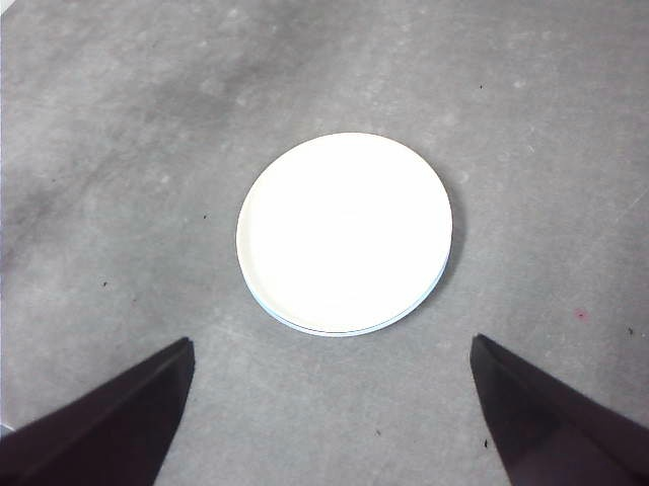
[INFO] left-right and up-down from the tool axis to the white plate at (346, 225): Right: 1 centimeter; down: 8 centimeters.
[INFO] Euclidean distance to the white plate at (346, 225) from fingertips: 34 centimeters.
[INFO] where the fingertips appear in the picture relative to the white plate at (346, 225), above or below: Below.
